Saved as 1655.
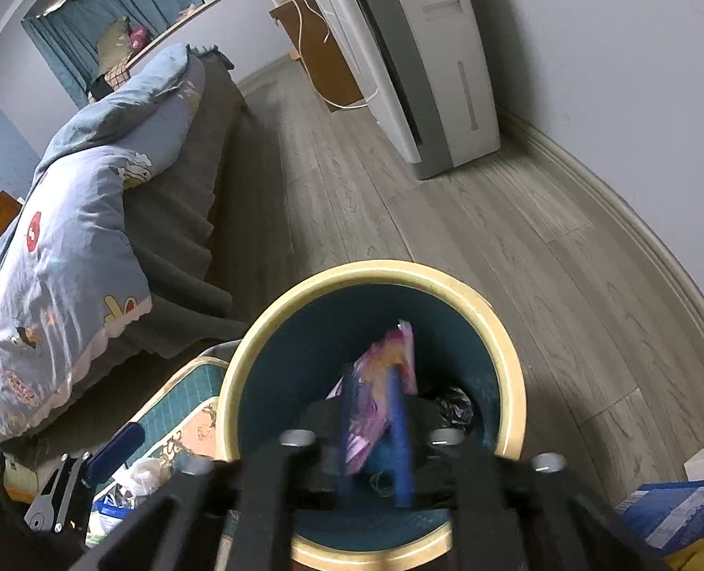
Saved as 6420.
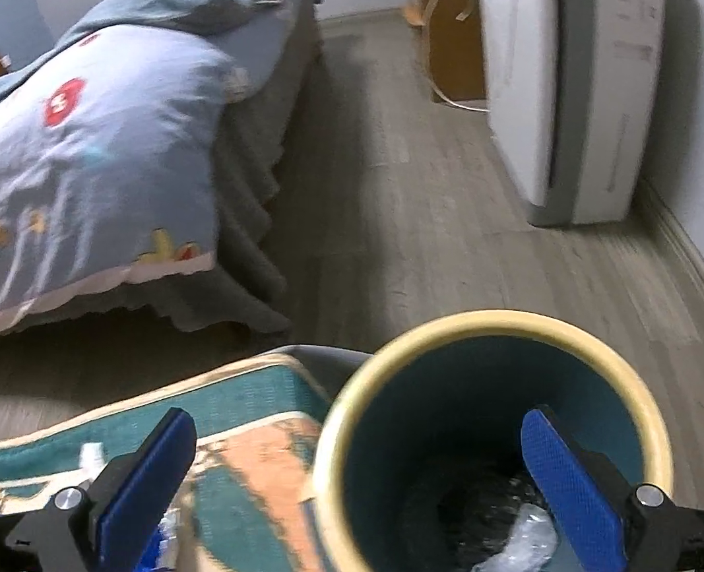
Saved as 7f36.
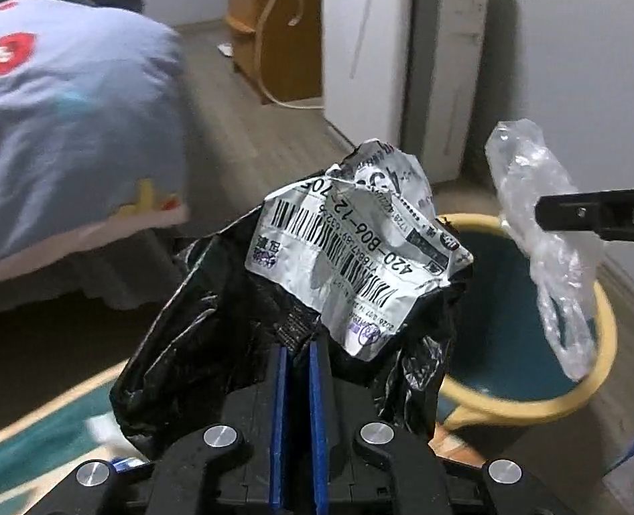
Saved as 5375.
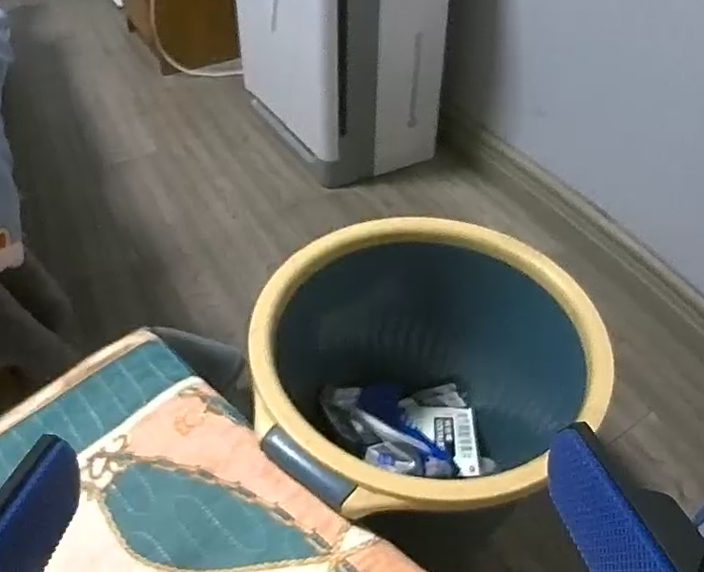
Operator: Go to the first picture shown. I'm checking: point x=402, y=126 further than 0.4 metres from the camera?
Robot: Yes.
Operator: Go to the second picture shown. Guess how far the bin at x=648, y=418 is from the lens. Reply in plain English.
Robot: Roughly 0.230 metres.
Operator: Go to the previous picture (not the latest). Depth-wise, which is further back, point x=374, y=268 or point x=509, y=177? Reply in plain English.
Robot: My answer is point x=509, y=177.
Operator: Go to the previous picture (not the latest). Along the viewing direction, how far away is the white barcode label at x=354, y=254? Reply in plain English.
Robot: 0.138 metres, roughly.
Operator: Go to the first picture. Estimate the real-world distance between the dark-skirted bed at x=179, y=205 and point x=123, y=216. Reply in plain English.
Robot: Around 0.272 metres, point to point.
